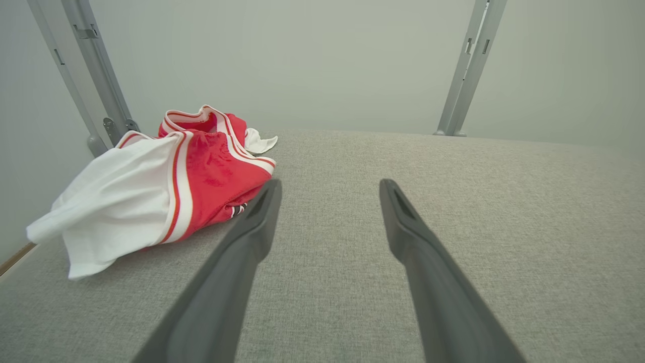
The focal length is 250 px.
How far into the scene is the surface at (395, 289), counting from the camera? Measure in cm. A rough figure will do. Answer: 19
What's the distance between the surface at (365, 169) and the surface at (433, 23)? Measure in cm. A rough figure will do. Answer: 52
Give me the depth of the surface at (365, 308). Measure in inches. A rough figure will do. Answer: 7
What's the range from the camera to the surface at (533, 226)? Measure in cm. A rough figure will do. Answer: 25
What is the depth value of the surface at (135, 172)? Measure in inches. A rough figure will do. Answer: 8
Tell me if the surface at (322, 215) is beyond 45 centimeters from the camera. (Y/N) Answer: N.
